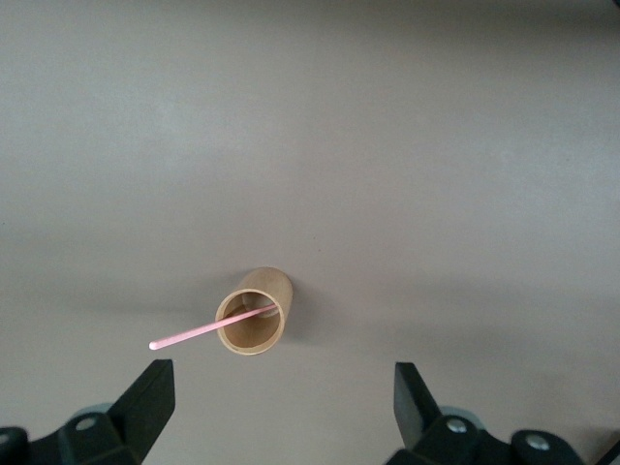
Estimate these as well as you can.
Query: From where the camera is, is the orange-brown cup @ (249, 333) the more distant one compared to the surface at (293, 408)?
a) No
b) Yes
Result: a)
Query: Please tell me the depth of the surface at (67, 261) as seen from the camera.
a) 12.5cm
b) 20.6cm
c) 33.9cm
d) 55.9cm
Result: d)
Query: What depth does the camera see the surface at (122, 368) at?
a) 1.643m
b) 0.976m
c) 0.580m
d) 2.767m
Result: c)
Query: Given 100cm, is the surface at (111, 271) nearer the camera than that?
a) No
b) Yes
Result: b)
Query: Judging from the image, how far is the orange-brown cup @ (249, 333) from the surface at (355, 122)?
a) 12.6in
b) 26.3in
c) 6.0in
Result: a)
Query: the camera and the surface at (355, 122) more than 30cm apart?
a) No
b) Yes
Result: b)
